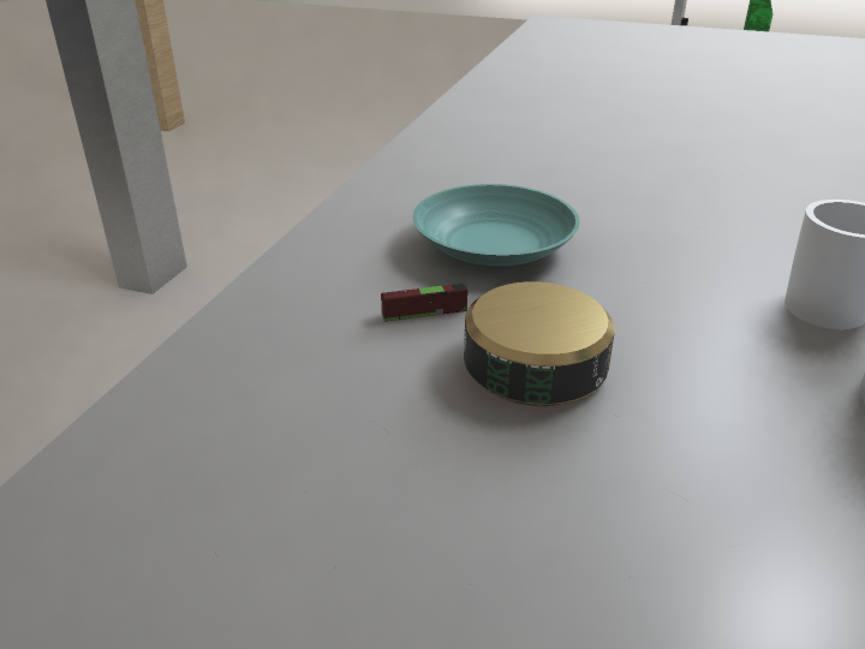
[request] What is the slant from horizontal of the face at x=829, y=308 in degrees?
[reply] 86
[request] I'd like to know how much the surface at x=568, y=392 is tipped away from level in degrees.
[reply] 90
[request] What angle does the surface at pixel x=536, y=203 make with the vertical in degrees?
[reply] 40
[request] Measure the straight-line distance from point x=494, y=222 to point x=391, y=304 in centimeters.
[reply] 15.8
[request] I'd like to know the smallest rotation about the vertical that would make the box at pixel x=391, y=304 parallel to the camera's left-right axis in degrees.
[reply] 14
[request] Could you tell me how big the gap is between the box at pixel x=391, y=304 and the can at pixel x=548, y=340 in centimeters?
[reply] 2.8
